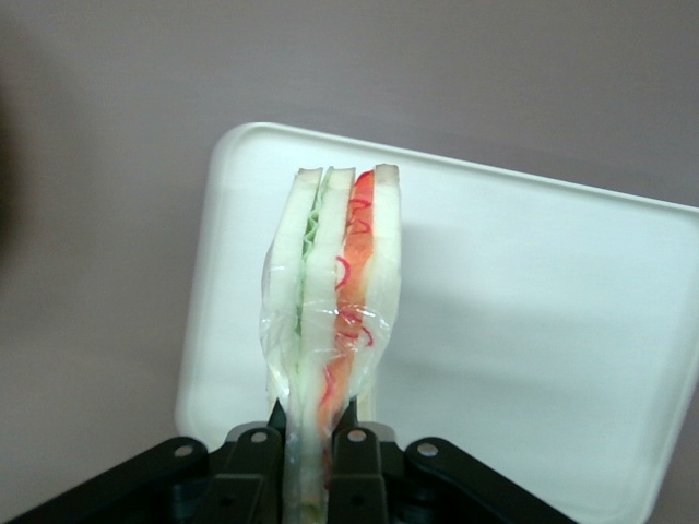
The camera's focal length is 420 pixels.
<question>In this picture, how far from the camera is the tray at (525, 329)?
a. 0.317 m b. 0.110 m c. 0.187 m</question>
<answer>a.</answer>
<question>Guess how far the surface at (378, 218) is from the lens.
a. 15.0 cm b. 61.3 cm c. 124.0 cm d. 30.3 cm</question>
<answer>a.</answer>
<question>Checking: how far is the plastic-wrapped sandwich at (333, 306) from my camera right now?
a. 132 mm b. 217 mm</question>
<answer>a.</answer>
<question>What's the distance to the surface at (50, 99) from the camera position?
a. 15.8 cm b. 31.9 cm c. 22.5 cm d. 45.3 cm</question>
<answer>b.</answer>
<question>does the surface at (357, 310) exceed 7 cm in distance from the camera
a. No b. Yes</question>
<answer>b.</answer>
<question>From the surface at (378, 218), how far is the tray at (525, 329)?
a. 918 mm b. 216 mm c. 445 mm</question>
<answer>b.</answer>
